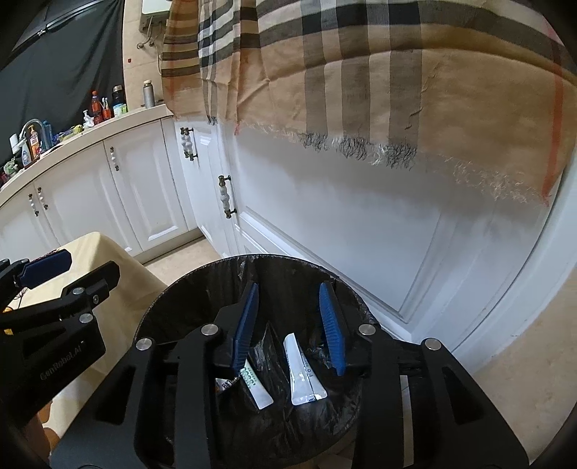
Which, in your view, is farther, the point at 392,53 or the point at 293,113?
the point at 293,113

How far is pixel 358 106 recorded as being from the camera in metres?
0.146

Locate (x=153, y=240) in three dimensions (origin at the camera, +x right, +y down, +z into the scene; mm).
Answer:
(-757, 41, 1074)

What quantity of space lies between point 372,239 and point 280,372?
0.217 m

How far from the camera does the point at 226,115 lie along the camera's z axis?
280 millimetres

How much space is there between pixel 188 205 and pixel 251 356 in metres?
1.019

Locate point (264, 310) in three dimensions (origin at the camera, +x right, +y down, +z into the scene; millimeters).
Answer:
(-38, 116, 316)

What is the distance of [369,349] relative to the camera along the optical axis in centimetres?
6.9

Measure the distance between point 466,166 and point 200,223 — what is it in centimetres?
115.0

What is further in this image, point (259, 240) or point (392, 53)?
point (259, 240)

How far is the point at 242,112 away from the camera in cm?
23.7

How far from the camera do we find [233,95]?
0.793 feet

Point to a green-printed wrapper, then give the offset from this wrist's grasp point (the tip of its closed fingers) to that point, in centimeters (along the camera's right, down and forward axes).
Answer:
(254,386), offset (-4.8, 17.2, 11.7)

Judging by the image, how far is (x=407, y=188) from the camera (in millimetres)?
191

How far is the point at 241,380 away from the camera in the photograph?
0.863ft

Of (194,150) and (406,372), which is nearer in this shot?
(406,372)

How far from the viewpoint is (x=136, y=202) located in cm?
91.4

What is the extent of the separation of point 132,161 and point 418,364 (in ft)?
3.755

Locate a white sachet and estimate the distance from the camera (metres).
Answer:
(301, 379), 0.239 metres
